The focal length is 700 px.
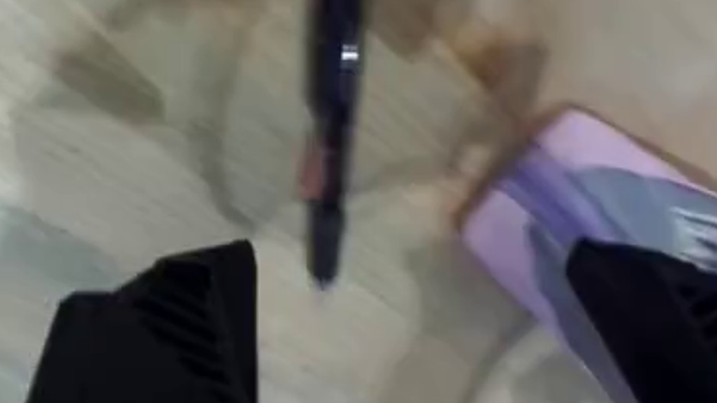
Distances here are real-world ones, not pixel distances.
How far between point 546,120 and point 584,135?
0.016m

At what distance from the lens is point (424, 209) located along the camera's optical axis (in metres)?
0.292

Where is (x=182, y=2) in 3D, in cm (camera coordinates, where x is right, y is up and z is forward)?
(-5.3, 6.0, 20.7)

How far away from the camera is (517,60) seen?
26.8 centimetres

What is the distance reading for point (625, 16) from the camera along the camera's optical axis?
0.906 ft

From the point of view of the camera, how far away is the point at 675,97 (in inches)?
12.19

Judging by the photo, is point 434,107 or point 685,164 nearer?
point 434,107

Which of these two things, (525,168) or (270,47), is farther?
(525,168)

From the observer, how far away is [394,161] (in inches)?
10.70

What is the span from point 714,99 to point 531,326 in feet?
0.428

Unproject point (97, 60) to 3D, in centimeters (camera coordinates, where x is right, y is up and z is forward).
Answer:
(-7.9, 4.3, 20.6)

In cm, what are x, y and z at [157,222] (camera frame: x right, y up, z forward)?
(-7.3, -0.8, 24.5)

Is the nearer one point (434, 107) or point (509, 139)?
point (434, 107)

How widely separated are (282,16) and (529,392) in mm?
267

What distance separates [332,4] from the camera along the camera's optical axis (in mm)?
224

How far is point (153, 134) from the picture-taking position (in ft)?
0.742

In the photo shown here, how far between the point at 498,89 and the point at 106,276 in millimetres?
161

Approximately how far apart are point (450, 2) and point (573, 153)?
7.7 centimetres

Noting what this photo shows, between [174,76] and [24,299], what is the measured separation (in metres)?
0.101

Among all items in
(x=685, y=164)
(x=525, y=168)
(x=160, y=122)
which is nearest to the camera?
(x=160, y=122)

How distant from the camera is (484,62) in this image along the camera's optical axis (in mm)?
263

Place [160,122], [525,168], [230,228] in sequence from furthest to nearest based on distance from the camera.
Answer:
[525,168], [230,228], [160,122]

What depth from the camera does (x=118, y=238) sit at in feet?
0.796
